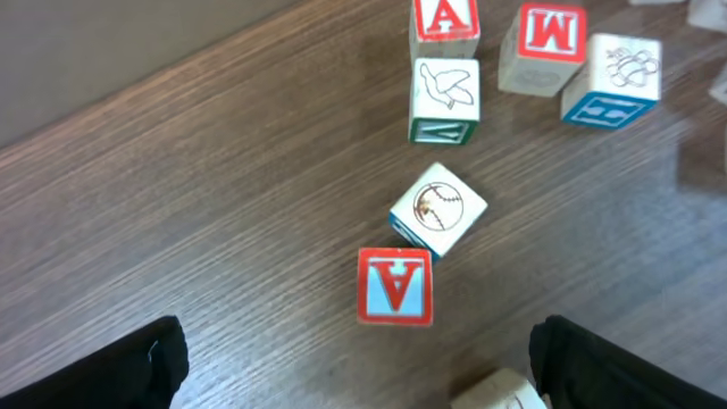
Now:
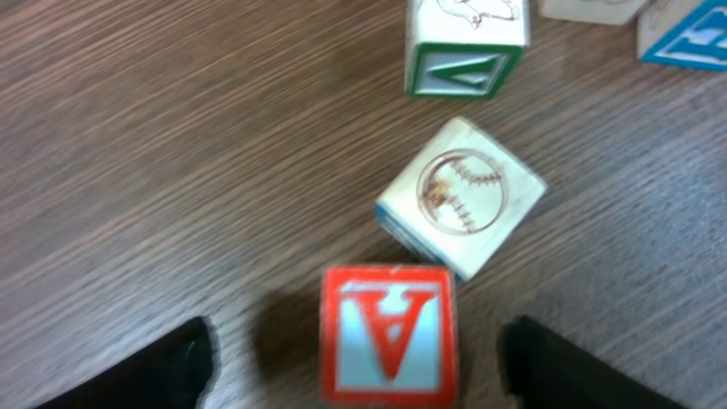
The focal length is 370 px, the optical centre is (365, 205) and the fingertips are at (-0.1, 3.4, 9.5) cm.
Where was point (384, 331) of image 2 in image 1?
[392, 284]
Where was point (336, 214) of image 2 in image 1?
[361, 219]
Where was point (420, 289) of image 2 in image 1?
[413, 261]
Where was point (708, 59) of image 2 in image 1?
[603, 122]
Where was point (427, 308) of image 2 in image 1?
[417, 272]
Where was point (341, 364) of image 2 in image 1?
[369, 301]
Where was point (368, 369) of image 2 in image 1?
[384, 304]
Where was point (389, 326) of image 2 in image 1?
[395, 281]
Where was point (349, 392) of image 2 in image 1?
[374, 316]
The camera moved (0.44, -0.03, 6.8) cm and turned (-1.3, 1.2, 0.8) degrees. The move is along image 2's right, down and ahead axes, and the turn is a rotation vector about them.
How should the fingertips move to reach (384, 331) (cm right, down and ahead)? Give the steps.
Same point in image 1: (392, 284)
Lens distortion: small
Corrected for the turn = (392, 284) rotated by (1.3, -1.2, -0.8) degrees = (385, 275)
Shift in y = 275 - 331 = -56 px
Pixels from centre = 275 - 205 = 70 px
Depth = (focal length * move down - pixels from centre * move ahead) / shift = (370 * (-0.03) - 70 * 6.8) / (-56) = (-11.1 - 476) / (-56) = -487.1 / (-56) = 8.7 cm
Right of the camera = (x - centre x) * depth / focal length = (384 - 365) * 8.7 / 370 = 0.4 cm
Down from the camera = (y - centre y) * depth / focal length = (331 - 205) * 8.7 / 370 = 3.0 cm
From the fingertips = (right, down, depth) - fingertips = (0.4, 3.0, 8.7) - (-0.1, 3.4, 9.5) = (0.5, -0.4, -0.8) cm
Would the fingertips close on that exact spot? yes
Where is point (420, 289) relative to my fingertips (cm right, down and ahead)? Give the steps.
Same point in image 1: (413, 261)
Lens distortion: small
Corrected for the turn = (413, 261) rotated by (1.3, -1.2, -0.8) degrees = (406, 252)
Shift in y = 252 - 289 = -37 px
Pixels from centre = 252 - 205 = 47 px
Depth = (focal length * move down - pixels from centre * move ahead) / shift = (370 * (-0.03) - 47 * 6.8) / (-37) = (-11.1 - 319.6) / (-37) = -330.7 / (-37) = 8.9 cm
Right of the camera = (x - centre x) * depth / focal length = (420 - 365) * 8.9 / 370 = 1.3 cm
Down from the camera = (y - centre y) * depth / focal length = (289 - 205) * 8.9 / 370 = 2.0 cm
From the fingertips = (right, down, depth) - fingertips = (1.3, 2.0, 8.9) - (-0.1, 3.4, 9.5) = (1.4, -1.4, -0.6) cm
Would the fingertips close on that exact spot? maybe
